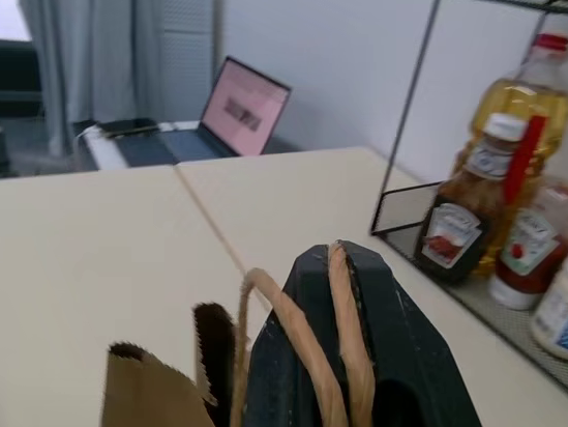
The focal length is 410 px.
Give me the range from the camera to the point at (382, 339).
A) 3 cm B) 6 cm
B
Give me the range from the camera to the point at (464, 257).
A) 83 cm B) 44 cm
B
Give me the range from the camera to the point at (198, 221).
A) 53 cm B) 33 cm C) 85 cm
A
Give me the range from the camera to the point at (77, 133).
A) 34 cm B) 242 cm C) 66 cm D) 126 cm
D
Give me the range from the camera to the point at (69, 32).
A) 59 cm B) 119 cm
B
